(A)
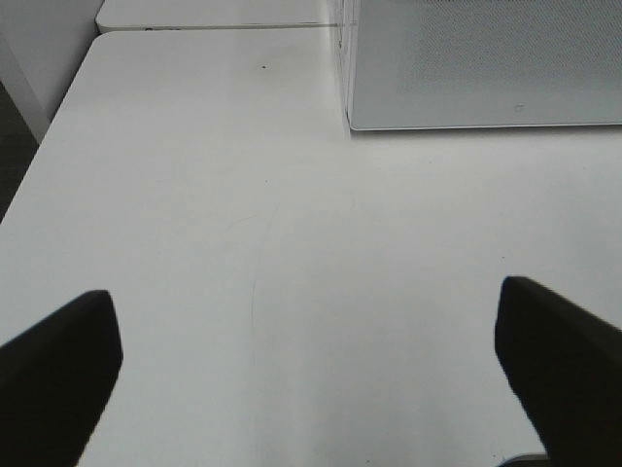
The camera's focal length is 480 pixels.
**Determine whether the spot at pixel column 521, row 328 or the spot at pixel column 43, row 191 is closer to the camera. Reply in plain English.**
It looks like the spot at pixel column 521, row 328 is nearer.

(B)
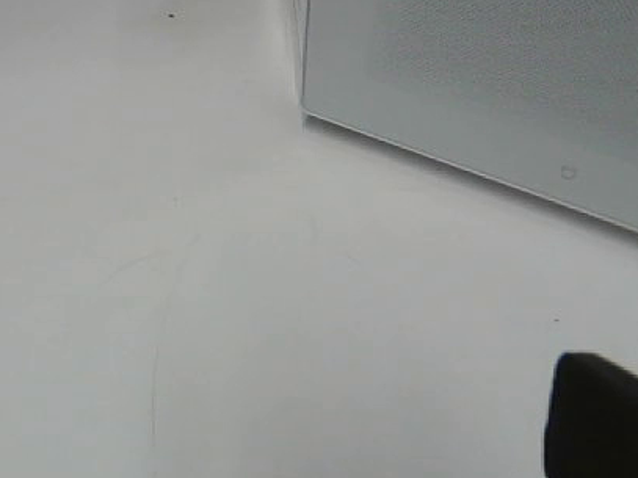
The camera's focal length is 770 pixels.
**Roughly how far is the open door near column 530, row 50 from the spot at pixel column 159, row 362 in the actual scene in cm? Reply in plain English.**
approx 25.9 cm

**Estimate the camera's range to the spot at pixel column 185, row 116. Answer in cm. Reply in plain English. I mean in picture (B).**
I'd say 55.1 cm.

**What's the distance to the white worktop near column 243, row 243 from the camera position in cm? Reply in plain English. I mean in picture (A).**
I'd estimate 44.8 cm.

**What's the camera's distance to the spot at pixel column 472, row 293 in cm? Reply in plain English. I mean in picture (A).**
The depth is 41.0 cm.

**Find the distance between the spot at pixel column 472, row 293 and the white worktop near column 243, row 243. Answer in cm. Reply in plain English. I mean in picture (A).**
Roughly 20.8 cm in a straight line.

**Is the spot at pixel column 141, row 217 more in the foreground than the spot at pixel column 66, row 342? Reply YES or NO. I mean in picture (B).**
NO

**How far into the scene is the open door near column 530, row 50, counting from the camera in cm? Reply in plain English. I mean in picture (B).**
The open door near column 530, row 50 sits about 42.5 cm away.

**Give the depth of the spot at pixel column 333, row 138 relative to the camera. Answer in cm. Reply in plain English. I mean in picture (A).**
I'd say 54.3 cm.

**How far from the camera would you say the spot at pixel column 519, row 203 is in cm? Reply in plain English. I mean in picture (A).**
Approximately 47.5 cm.

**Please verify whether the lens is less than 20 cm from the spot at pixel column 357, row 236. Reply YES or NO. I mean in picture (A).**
NO

